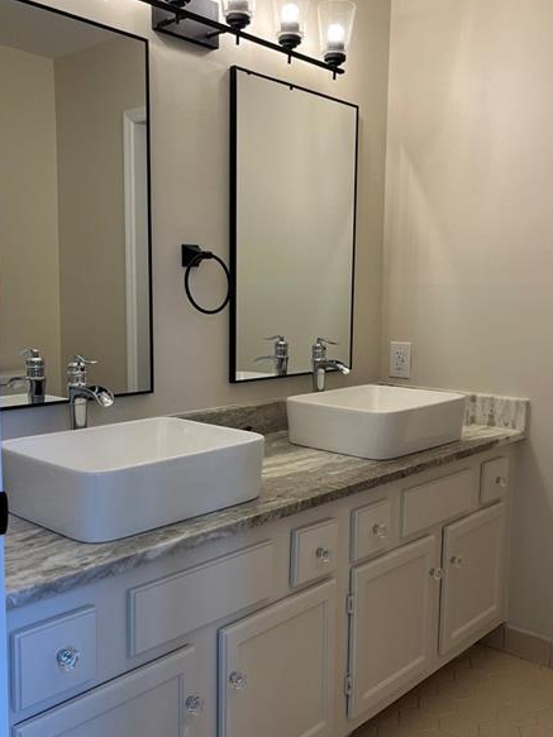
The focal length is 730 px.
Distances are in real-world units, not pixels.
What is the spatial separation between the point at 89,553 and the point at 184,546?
175 mm

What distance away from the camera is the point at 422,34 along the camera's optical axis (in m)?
2.58

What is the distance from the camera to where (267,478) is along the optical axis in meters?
1.75

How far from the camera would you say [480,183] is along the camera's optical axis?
8.14 feet

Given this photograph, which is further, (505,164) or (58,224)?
(505,164)

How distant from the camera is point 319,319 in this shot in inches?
96.8

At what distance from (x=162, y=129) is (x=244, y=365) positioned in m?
0.71

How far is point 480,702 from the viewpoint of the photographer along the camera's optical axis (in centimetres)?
226

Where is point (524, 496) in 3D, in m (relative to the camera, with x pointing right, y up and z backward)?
(0.84, -0.43, -2.49)

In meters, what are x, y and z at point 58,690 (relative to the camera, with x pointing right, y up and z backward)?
(-0.35, -0.52, -1.17)

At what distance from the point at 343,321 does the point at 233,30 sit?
1.02 meters

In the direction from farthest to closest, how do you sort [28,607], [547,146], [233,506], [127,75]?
[547,146]
[127,75]
[233,506]
[28,607]

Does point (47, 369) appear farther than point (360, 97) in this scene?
No

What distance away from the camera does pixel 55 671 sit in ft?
3.81

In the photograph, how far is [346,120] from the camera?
2.48 meters

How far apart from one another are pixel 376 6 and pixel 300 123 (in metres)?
0.63

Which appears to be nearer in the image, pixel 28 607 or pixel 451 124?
pixel 28 607

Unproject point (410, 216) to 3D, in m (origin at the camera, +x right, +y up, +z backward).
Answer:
(0.48, 0.55, -2.65)

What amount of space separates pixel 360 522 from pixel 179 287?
0.78m

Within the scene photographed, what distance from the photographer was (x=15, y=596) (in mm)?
1082

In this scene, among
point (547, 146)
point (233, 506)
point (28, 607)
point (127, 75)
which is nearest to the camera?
point (28, 607)

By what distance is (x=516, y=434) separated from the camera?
7.86ft

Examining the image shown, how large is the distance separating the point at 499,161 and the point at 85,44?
139 centimetres
